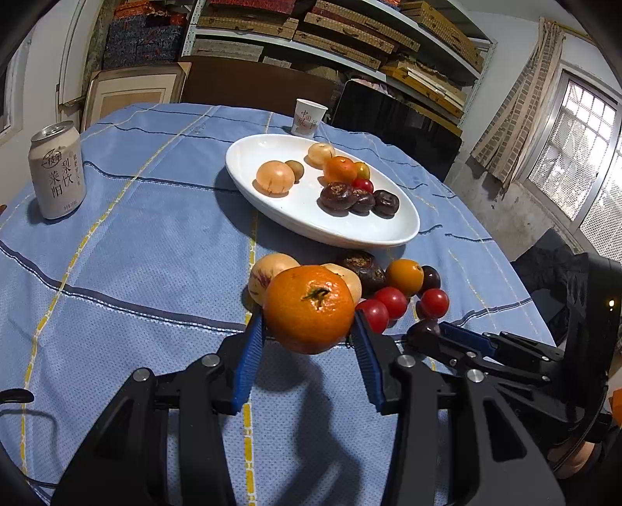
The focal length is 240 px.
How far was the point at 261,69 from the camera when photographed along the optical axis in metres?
0.975

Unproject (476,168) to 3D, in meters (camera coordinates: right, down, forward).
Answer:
(1.233, -0.639, 1.333)

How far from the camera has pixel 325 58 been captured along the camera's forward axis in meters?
1.035

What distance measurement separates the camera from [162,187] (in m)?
0.224

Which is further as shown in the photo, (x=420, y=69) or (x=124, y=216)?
(x=420, y=69)

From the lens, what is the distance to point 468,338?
0.518 ft

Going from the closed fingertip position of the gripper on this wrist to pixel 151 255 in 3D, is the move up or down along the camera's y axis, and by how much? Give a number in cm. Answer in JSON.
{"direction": "up", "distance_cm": 3.5}

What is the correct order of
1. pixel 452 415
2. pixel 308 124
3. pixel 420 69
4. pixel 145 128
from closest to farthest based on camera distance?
pixel 452 415 < pixel 145 128 < pixel 308 124 < pixel 420 69

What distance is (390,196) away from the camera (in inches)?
12.26

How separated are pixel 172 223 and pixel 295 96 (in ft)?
4.119

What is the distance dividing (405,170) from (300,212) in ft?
1.488

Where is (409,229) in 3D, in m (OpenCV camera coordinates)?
(0.124, -0.033, 0.270)

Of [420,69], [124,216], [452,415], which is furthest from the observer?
[420,69]

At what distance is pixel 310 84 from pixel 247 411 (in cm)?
142.6

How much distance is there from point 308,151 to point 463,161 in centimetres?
171.2

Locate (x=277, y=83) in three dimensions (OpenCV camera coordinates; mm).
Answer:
(-163, -939, 1045)

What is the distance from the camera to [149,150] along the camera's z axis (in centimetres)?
27.0

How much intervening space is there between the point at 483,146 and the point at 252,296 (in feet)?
5.941

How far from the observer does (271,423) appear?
0.364 feet

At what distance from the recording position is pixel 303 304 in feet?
0.337

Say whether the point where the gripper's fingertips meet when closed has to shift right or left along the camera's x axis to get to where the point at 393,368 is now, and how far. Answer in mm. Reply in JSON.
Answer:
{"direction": "right", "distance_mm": 30}

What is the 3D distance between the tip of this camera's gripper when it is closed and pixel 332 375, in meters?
0.050

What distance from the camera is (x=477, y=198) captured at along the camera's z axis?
1353 millimetres

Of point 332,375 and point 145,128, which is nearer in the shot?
point 332,375

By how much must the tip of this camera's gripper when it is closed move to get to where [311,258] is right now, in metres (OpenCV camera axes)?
(0.004, -0.033, 0.089)

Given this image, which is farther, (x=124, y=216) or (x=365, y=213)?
(x=365, y=213)
